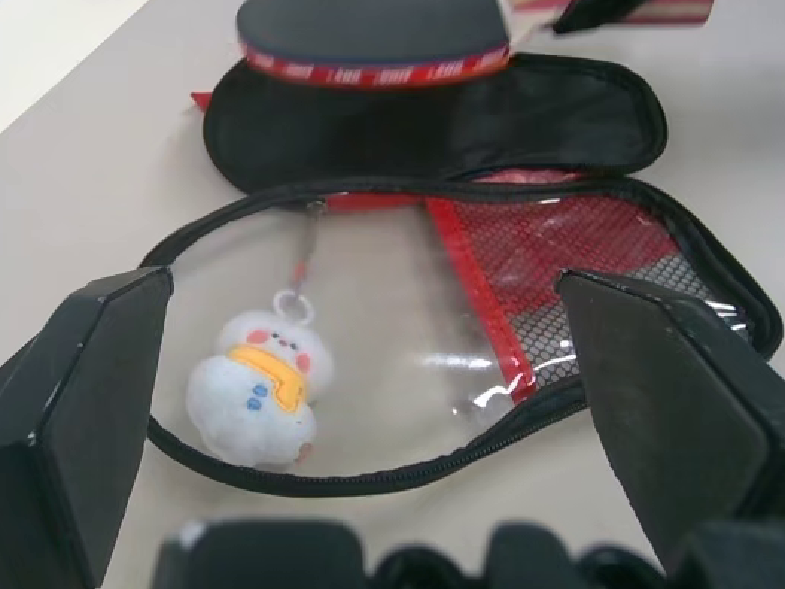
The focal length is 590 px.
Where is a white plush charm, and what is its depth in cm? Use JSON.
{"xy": [250, 394], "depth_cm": 20.5}
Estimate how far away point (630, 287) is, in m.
0.084
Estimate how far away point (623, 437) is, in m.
0.082
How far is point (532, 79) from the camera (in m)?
0.347
